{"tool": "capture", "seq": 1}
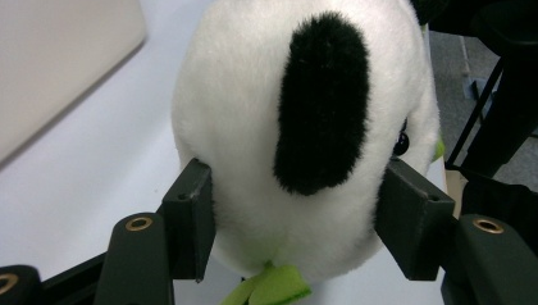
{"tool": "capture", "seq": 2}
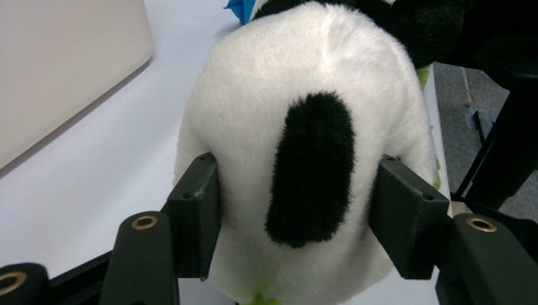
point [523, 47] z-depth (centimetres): 31.0
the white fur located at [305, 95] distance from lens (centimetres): 7.7
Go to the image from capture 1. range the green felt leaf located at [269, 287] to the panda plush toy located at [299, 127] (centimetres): 5.0
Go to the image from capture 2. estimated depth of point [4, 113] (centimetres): 19.4
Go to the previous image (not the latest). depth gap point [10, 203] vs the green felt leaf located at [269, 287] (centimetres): 11.3
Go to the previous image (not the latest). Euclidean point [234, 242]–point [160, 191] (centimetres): 13.1
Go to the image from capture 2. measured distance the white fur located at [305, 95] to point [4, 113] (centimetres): 22.9
